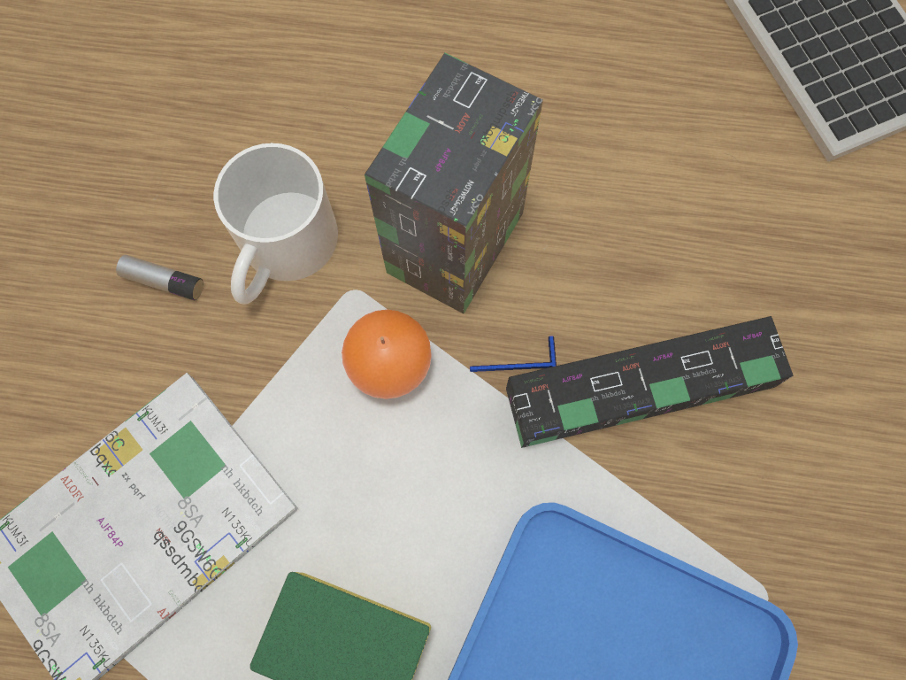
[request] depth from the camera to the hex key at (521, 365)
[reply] Roughly 62.6 centimetres
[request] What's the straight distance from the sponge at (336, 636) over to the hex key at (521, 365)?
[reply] Roughly 23.5 centimetres
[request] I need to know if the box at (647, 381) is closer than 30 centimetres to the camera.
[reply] No
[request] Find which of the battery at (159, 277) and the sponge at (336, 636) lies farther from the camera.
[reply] The battery
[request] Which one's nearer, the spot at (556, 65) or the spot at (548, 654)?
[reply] The spot at (548, 654)
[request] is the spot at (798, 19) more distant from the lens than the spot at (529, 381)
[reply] Yes
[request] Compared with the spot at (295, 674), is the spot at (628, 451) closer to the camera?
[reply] No
